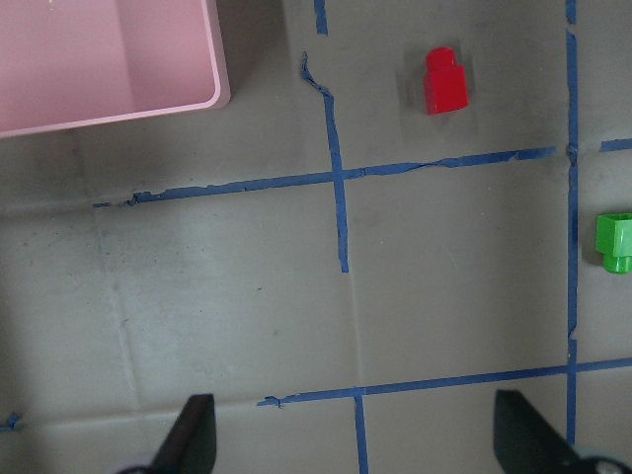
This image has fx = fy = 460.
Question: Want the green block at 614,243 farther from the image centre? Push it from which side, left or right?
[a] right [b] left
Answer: b

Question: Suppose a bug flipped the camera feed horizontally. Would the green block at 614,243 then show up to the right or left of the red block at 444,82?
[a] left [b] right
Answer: a

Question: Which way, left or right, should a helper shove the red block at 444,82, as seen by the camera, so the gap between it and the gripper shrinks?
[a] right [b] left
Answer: b

